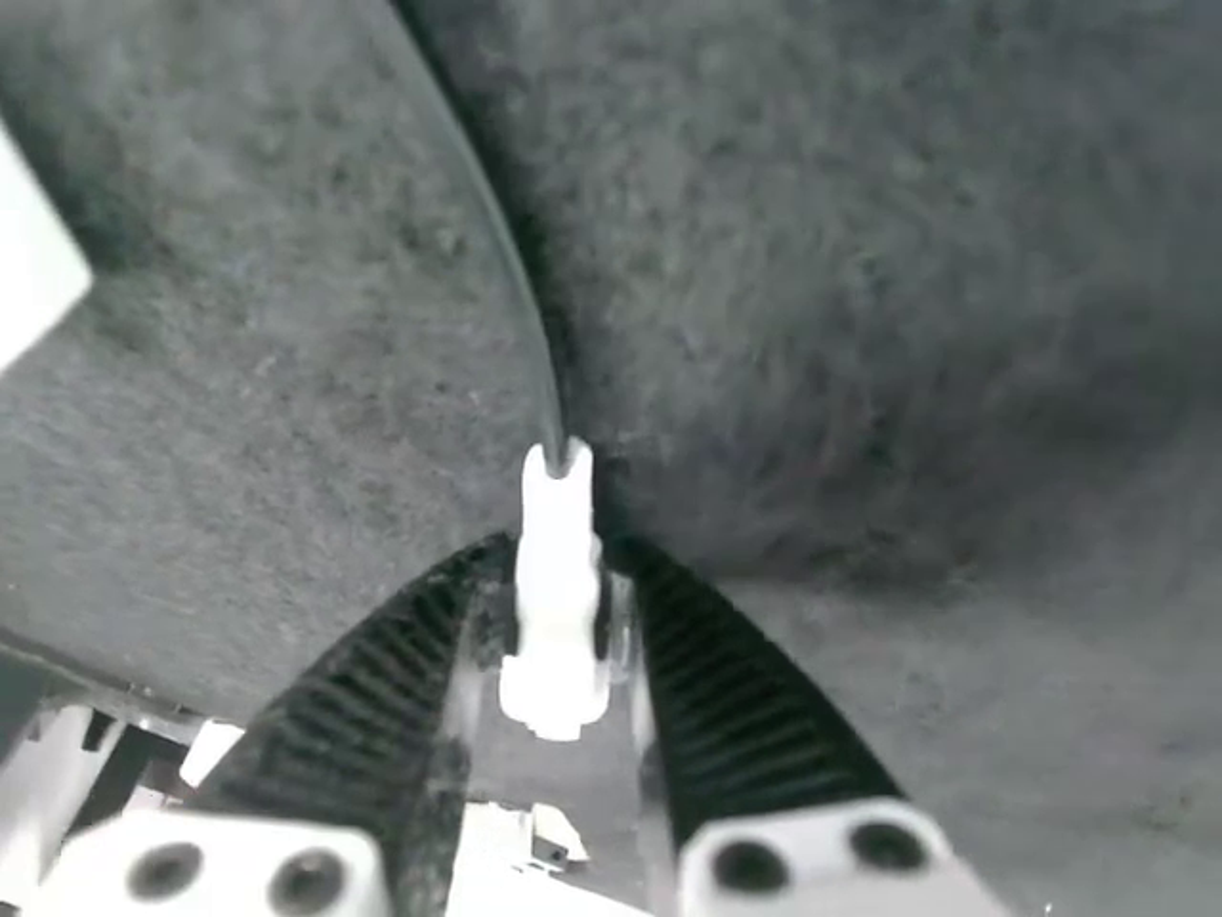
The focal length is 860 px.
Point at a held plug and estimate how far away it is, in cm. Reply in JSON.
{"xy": [556, 640], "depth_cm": 11.5}
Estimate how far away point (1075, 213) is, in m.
0.068
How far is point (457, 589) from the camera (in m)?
0.113
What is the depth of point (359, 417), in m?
0.113
